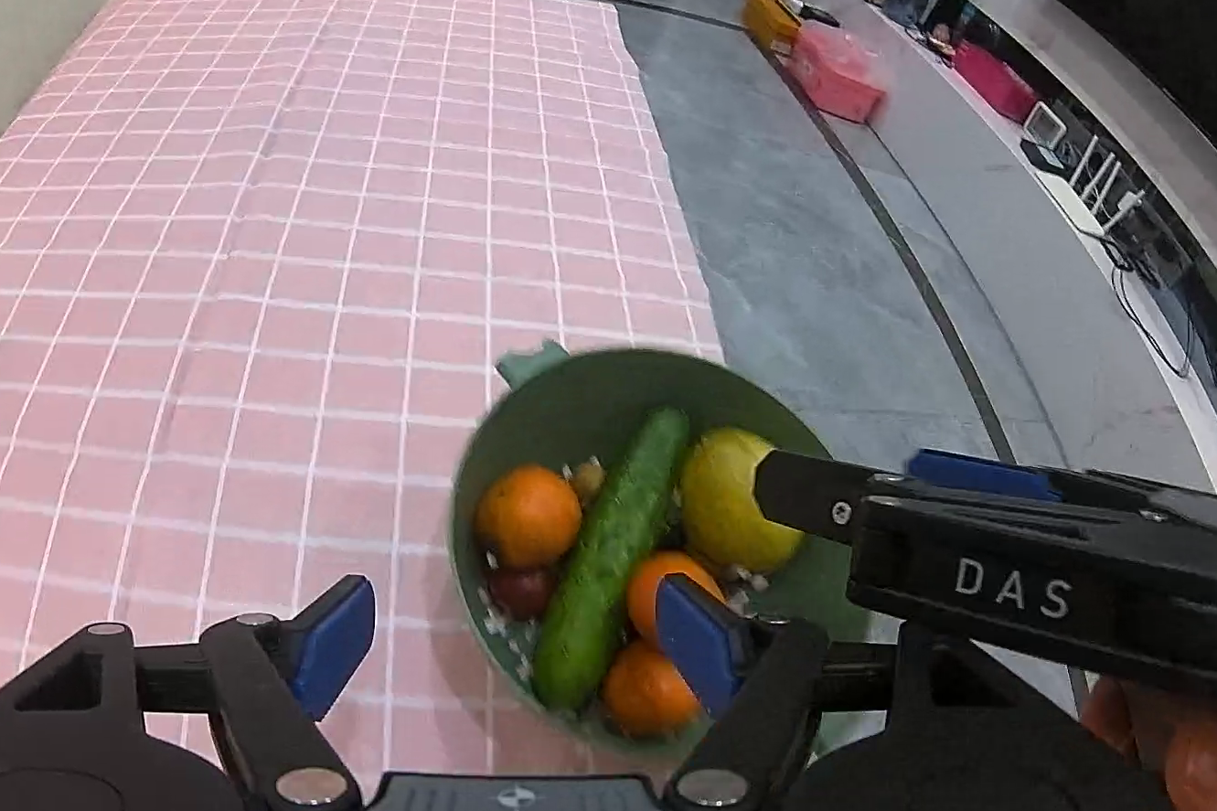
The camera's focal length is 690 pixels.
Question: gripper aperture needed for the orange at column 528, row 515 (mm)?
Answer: ~46 mm.

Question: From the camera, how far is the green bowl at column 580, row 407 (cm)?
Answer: ~33.7 cm.

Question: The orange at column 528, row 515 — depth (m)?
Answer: ~0.299 m.

